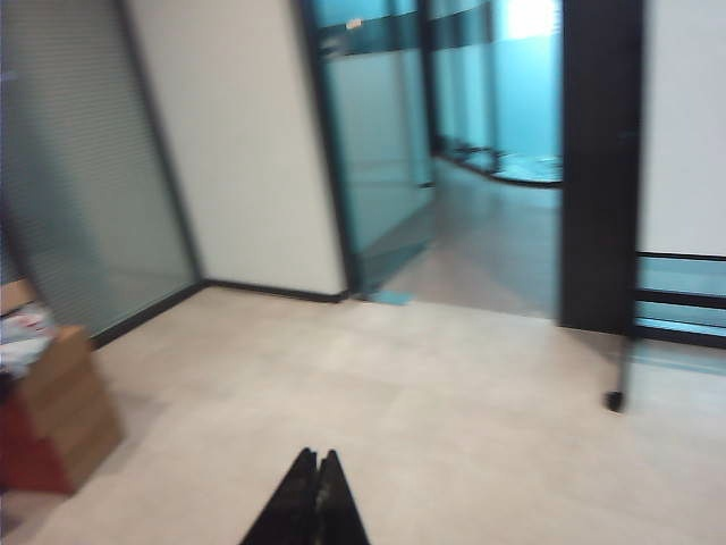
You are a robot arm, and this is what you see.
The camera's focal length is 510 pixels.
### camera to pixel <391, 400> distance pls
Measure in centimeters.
About 188.4 cm.

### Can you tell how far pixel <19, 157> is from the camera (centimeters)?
About 217.6 cm.

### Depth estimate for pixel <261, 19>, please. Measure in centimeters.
About 224.3 cm.

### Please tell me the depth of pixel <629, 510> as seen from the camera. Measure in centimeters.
About 133.9 cm.

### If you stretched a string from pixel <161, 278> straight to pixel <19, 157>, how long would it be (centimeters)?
About 94.0 cm.

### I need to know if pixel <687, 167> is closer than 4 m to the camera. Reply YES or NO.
YES.

